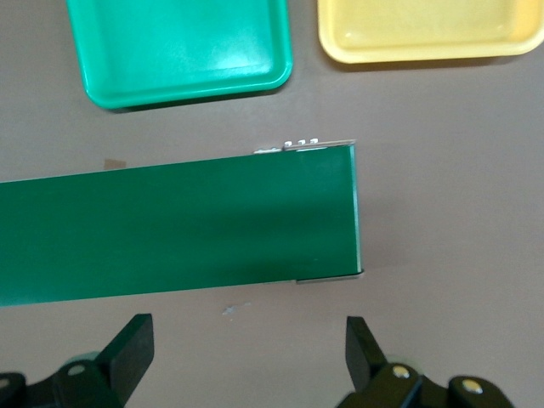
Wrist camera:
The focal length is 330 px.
[request] Splitting the image down the middle and listing items per half, on which half's list, left or right, does the yellow tray at x=359, y=30 not appear?
[reply] left
[request] Which side edge of the image is the green tray at x=146, y=53 not close to, left or right?
[reply] right
[request] Relative to the green tray at x=146, y=53, is the camera's pointing error a leftward one?
[reply] no
